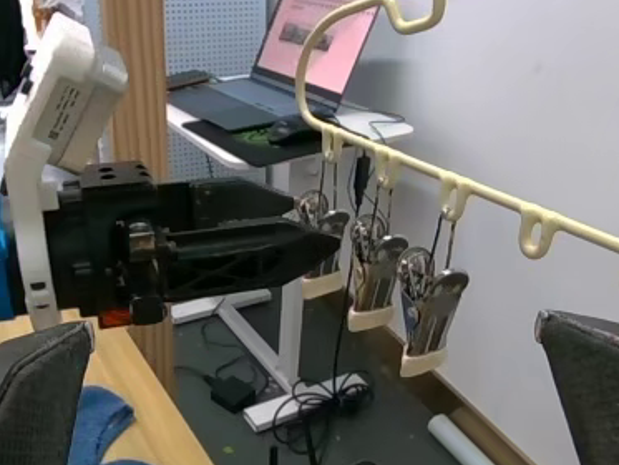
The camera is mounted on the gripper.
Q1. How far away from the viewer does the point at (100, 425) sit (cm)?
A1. 42.9 centimetres

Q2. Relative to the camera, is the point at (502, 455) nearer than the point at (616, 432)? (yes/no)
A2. No

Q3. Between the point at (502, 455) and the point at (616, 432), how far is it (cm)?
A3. 127.2 centimetres

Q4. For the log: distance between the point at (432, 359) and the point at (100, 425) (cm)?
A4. 26.7 centimetres

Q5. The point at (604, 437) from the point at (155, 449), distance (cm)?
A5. 39.2 centimetres

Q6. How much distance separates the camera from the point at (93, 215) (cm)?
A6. 22.1 centimetres

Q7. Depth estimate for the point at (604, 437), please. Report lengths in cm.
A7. 8.8 centimetres

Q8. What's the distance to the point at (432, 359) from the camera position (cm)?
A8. 26.6 centimetres

